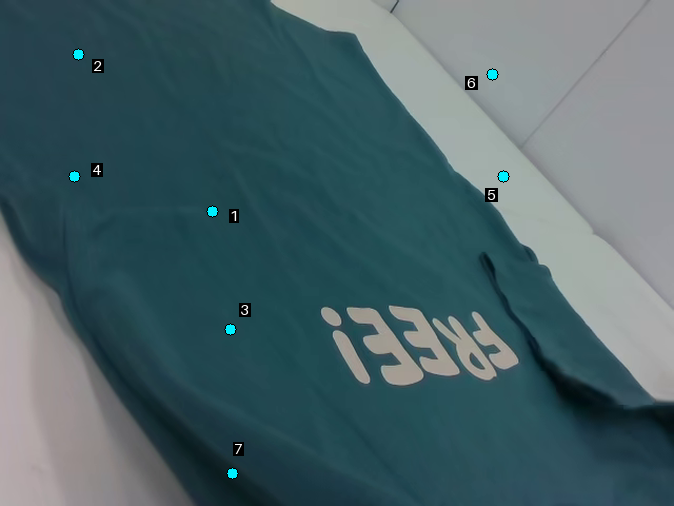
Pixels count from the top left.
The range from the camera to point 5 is 82.2 cm.
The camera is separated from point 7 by 23.3 cm.
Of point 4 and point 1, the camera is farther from point 1.
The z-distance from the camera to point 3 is 29.5 cm.
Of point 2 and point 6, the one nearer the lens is point 2.
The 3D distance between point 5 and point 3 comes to 60.6 cm.
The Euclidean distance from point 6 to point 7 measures 94.5 cm.
